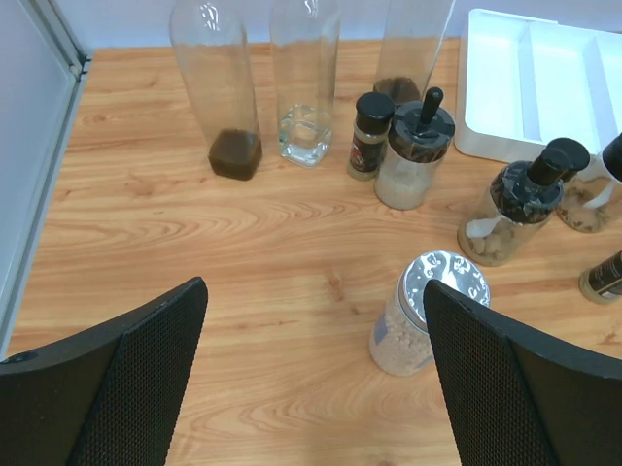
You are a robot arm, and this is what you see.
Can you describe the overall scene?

Several containers are spread over a wooden surface, including tall clear bottles, small jars with dark tops and a container with a silver top. A compartment tray sits in the upper right, and two dark gripper fingers reach in from the bottom of the view.

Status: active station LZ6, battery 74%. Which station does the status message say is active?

LZ6

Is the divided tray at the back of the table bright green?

No, the divided tray is white.

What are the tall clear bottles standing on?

A wooden tabletop

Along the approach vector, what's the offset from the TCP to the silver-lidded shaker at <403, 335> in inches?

1.6 in

